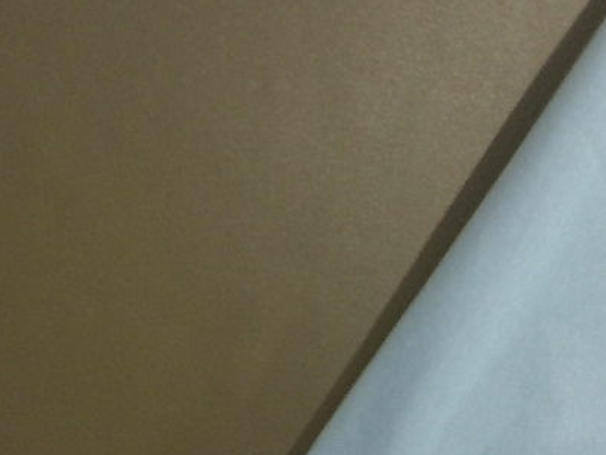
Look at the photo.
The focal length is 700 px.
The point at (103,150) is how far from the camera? 14.2 centimetres
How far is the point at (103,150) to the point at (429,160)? 7.7 centimetres
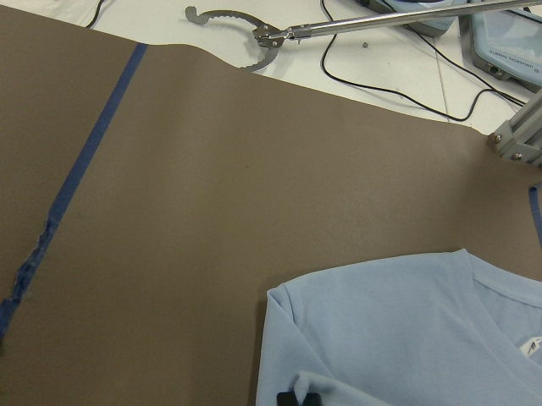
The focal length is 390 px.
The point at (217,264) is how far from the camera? 27.6 centimetres
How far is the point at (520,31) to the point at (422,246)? 64.1 centimetres
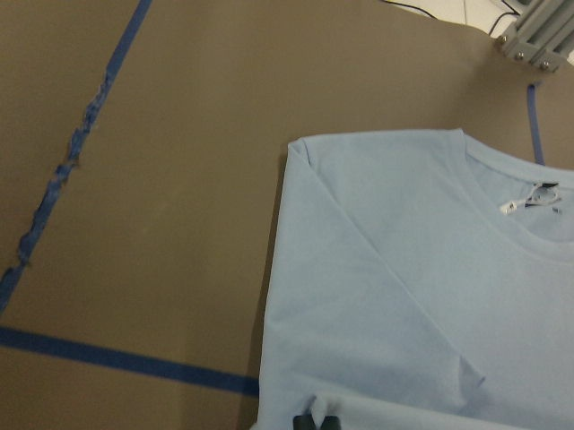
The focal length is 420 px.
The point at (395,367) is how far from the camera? 27.6 centimetres
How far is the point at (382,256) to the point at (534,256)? 14.1 centimetres
